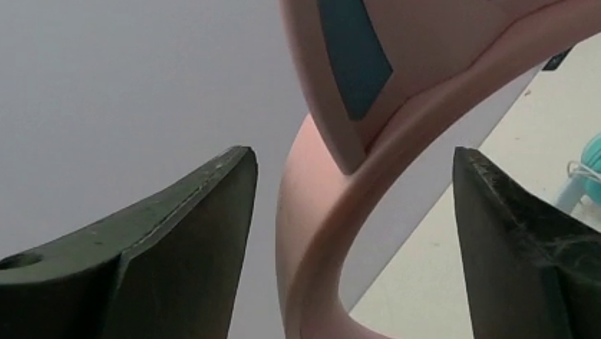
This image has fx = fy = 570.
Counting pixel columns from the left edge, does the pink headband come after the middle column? yes
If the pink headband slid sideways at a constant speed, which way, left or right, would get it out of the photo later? left
